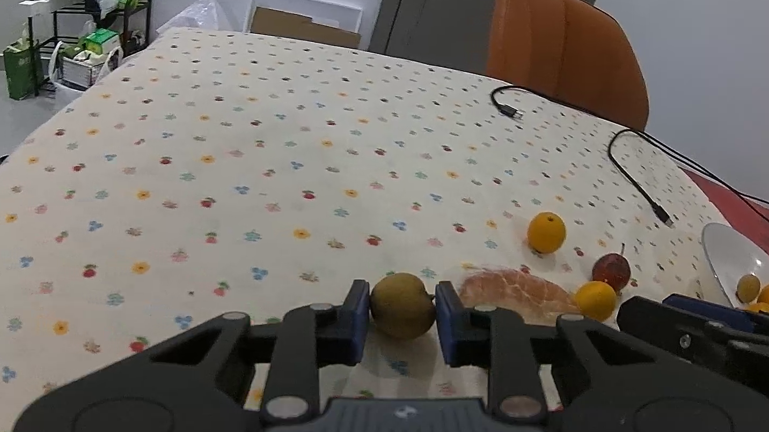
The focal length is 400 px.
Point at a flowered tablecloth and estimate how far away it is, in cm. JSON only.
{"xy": [247, 171], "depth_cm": 21.9}
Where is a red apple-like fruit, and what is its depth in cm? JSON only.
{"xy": [610, 271], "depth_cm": 22.2}
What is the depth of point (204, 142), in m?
0.23
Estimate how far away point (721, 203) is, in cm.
46.7
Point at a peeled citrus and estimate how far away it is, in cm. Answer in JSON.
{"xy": [516, 294], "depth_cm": 17.9}
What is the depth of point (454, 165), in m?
0.29
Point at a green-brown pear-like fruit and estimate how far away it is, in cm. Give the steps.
Pixel: (403, 304)
Endpoints: (396, 272), (408, 340)
Span in pixels = √((408 - 396)² + (340 - 272)²) = 69 px
Physical span ≈ 2.5 cm
Distance = focal length · physical span / span in pixels = 400 · 2.5 / 69 = 14.5 cm
